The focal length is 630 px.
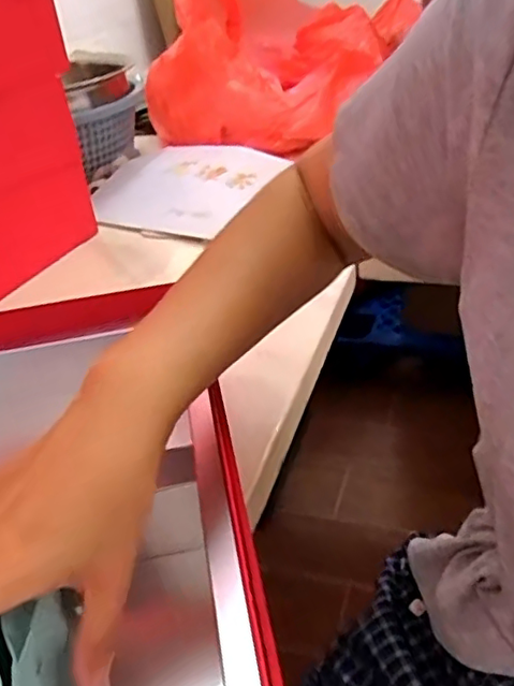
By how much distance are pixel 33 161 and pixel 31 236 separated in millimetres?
79

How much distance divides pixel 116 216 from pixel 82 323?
37.0cm

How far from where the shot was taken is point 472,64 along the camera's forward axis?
232 millimetres

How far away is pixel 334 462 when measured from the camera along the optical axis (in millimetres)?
1458

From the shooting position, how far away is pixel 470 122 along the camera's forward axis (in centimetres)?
24.0

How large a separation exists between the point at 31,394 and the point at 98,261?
294 millimetres

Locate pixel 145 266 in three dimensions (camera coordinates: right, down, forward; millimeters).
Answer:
(-128, -87, 735)

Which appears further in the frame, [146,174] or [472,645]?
[146,174]

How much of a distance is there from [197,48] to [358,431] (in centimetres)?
92.9

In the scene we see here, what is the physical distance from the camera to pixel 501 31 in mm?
218

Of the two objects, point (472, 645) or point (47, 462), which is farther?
point (472, 645)

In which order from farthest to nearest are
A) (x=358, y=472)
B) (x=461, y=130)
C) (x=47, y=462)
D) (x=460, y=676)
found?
(x=358, y=472) > (x=460, y=676) > (x=47, y=462) > (x=461, y=130)

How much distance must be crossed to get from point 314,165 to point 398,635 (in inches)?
12.97

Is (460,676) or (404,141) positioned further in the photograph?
(460,676)

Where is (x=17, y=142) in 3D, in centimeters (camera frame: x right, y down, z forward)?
(-24.4, -20.4, 65.6)

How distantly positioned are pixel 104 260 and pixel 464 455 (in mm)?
1094

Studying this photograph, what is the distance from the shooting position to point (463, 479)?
1.49 m

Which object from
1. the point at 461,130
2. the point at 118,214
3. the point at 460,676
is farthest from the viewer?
the point at 118,214

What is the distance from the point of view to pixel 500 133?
8.96 inches

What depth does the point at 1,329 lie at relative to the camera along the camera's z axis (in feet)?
1.56

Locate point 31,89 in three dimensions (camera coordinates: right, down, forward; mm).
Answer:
(-242, -272, 694)

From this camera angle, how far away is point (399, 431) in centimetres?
155.1

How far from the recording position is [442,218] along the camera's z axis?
291 mm
